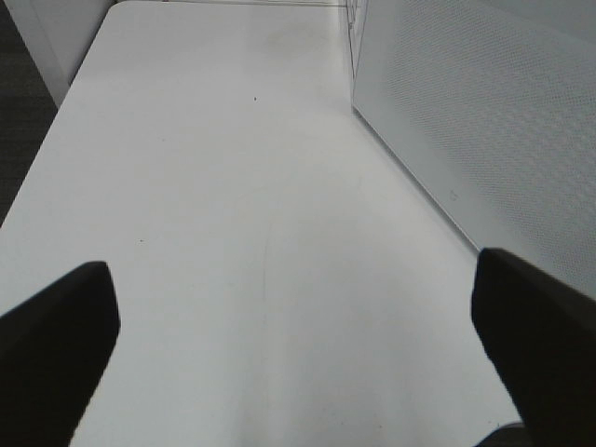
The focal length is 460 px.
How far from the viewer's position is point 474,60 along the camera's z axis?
351mm

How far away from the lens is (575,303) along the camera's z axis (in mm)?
90

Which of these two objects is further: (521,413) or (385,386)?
(385,386)

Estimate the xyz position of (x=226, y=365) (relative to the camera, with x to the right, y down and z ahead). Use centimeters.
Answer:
(-5.5, 12.7, 36.2)

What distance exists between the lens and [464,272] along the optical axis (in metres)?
0.420

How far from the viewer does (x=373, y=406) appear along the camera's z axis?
34.5cm

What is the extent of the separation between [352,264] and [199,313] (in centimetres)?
14.2

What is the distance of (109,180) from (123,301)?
14.6 cm

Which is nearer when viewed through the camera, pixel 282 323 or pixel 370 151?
pixel 282 323

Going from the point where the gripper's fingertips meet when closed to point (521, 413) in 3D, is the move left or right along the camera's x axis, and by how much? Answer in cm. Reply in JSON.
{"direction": "right", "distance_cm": 5.1}

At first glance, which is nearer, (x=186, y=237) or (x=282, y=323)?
(x=282, y=323)

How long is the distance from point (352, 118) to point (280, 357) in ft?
0.987

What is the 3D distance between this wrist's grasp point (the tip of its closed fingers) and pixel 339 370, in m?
0.262

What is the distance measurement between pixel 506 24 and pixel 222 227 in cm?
29.0

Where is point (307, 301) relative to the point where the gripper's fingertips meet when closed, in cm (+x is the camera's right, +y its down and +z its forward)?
(1.0, 5.3, 27.8)

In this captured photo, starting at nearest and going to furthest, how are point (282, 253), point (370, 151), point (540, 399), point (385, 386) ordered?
point (540, 399)
point (385, 386)
point (282, 253)
point (370, 151)

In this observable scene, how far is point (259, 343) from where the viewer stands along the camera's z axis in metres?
0.374

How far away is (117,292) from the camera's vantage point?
400 millimetres

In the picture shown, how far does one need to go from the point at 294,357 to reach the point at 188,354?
0.084 meters

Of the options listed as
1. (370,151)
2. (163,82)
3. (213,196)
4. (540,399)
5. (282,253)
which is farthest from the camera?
(163,82)

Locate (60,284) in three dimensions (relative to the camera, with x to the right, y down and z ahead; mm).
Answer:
(-52, 18, 102)

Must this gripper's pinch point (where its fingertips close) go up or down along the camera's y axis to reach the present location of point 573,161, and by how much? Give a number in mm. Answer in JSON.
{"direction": "up", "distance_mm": 59}

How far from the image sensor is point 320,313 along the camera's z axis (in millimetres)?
391

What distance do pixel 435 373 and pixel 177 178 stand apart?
0.309m

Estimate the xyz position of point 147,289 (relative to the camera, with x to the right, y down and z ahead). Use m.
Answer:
(-0.130, 0.075, 0.403)

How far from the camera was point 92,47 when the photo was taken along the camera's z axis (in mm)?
635

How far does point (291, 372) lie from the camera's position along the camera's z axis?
0.359 metres
